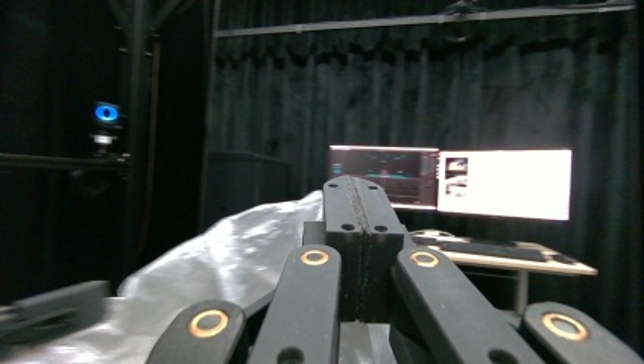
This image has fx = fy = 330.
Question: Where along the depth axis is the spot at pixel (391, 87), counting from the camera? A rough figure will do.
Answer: I'd estimate 213cm.

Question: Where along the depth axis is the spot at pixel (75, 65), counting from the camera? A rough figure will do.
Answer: I'd estimate 125cm.

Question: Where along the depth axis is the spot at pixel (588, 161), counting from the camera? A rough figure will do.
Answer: I'd estimate 182cm.

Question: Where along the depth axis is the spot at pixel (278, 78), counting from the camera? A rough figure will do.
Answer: I'd estimate 234cm.

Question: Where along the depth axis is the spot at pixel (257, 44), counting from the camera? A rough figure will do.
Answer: I'd estimate 240cm.

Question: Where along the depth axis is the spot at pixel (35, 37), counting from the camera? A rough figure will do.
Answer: I'd estimate 114cm.

